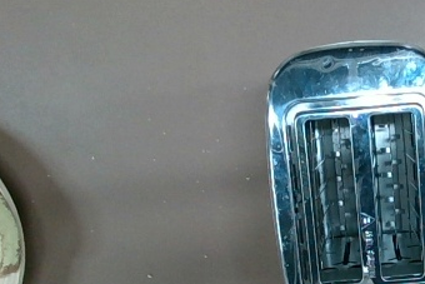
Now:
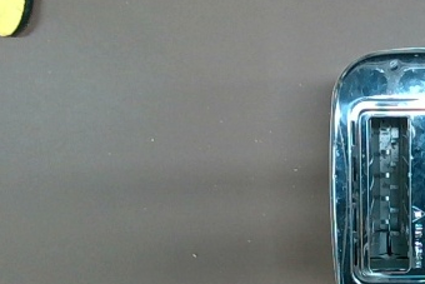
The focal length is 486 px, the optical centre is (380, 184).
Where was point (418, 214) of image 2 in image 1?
[367, 220]
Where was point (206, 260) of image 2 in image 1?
[162, 280]
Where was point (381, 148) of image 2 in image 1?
[334, 149]
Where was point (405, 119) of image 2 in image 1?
[346, 119]
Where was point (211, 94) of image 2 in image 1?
[151, 105]
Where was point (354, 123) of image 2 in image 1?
[290, 127]
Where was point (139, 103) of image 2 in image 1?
[75, 119]
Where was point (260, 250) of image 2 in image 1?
[218, 266]
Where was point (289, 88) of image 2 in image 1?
[233, 92]
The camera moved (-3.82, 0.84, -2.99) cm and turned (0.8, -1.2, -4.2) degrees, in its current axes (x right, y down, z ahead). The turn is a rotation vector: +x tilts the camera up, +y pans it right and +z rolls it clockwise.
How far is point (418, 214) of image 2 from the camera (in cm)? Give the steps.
In image 1: (367, 220)
Lens distortion: small
Corrected for the turn = (367, 220) rotated by (-0.8, 1.2, 4.2) degrees = (374, 226)
Shift in x = 374 - 418 = -44 px
Pixels from centre = 374 - 380 = -6 px
Depth = (focal length * move right - pixels from centre * move ahead) / shift = (486 * (-3.82) - (-6) * (-2.99)) / (-44) = (-1856.52 - 17.94) / (-44) = -1874.46 / (-44) = 42.6 cm
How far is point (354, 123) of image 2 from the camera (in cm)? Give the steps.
In image 1: (290, 127)
Lens distortion: small
Corrected for the turn = (290, 127) rotated by (-0.8, 1.2, 4.2) degrees = (305, 128)
Shift in x = 305 - 354 = -49 px
Pixels from centre = 305 - 380 = -75 px
Depth = (focal length * move right - pixels from centre * move ahead) / shift = (486 * (-3.82) - (-75) * (-2.99)) / (-49) = (-1856.52 - 224.25) / (-49) = -2080.77 / (-49) = 42.5 cm
